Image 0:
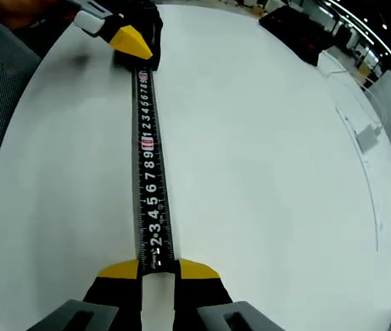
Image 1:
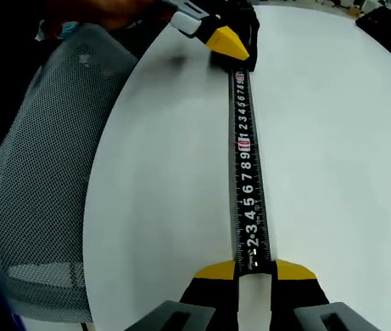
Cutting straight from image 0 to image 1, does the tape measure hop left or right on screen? Right
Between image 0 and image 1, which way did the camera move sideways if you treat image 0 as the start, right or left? Left
